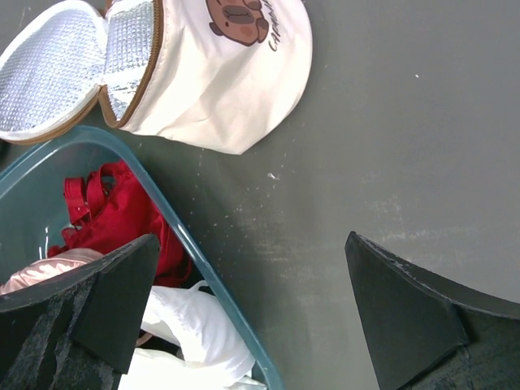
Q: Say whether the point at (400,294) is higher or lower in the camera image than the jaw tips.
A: In the camera image, the point at (400,294) appears lower than the jaw tips.
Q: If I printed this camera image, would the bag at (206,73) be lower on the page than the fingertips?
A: No.
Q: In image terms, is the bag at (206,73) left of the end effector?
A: yes
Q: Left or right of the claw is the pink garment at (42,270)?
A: Easy: left.
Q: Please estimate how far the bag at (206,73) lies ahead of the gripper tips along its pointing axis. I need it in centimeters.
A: About 13.0 centimeters along the axis.
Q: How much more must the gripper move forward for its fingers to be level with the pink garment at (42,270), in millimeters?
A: Estimated 51 millimeters.
